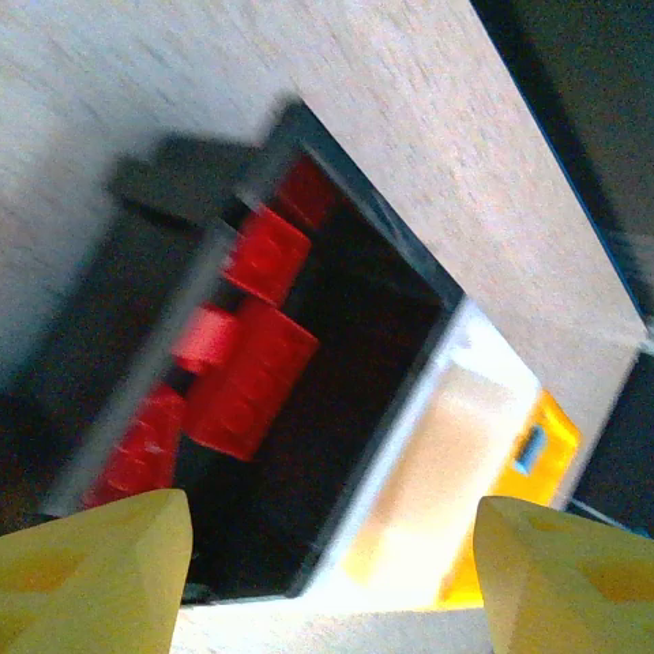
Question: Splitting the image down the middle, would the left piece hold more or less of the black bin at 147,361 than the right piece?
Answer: more

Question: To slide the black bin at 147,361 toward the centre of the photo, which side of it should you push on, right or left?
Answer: left

